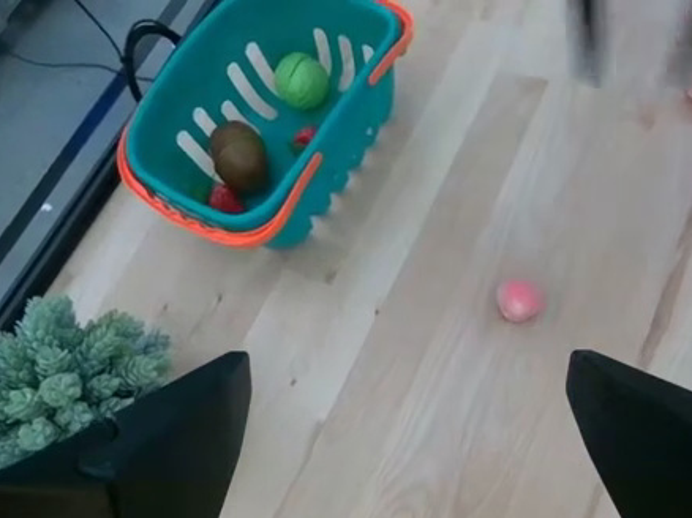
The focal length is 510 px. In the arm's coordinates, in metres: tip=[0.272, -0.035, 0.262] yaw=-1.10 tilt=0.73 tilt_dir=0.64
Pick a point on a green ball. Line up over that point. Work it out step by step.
Green ball: at (302, 78)
Spot straight below the gripper: (440, 454)
Error right in the image ≈ -0.105 m
Error up in the image ≈ 0.319 m
Image right, in the arm's axes = (cos(yaw), sin(yaw)) = (cos(-1.10), sin(-1.10)) = (0.454, -0.891)
Image up, in the arm's axes = (-sin(yaw), cos(yaw)) = (0.891, 0.454)
Move = error right × image right + error up × image up = -0.105 × (0.454, -0.891) + 0.319 × (0.891, 0.454) = (0.237, 0.238) m
Target = tip + move = (0.272, -0.035) + (0.237, 0.238) = (0.509, 0.203) m
Length of the move = √(0.237² + 0.238²) = 0.336 m
Already lined up (within 0.02 m)? 0.336 ≥ 0.02, so no
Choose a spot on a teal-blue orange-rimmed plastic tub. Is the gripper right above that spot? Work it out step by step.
Teal-blue orange-rimmed plastic tub: at (214, 87)
Spot straight below the gripper: (440, 454)
Error right in the image ≈ -0.179 m
Error up in the image ≈ 0.303 m
Image right, in the arm's axes = (cos(yaw), sin(yaw)) = (cos(-1.10), sin(-1.10)) = (0.454, -0.891)
Image up, in the arm's axes = (-sin(yaw), cos(yaw)) = (0.891, 0.454)
Move = error right × image right + error up × image up = -0.179 × (0.454, -0.891) + 0.303 × (0.891, 0.454) = (0.189, 0.297) m
Target = tip + move = (0.272, -0.035) + (0.189, 0.297) = (0.461, 0.262) m
Length of the move = √(0.189² + 0.297²) = 0.352 m
Lined up (within 0.02 m)? 0.352 ≥ 0.02, so no
